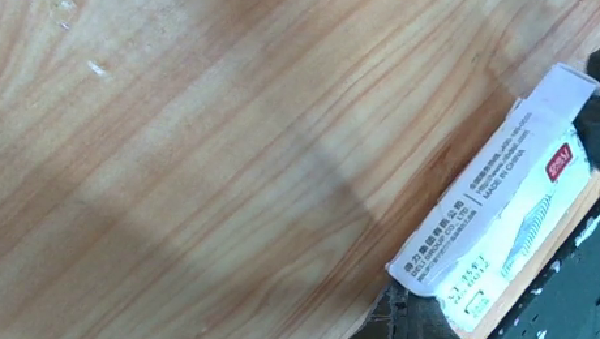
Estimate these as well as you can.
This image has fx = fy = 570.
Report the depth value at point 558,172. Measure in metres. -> about 0.128 metres
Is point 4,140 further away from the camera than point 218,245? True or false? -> false
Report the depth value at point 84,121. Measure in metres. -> about 0.105 metres
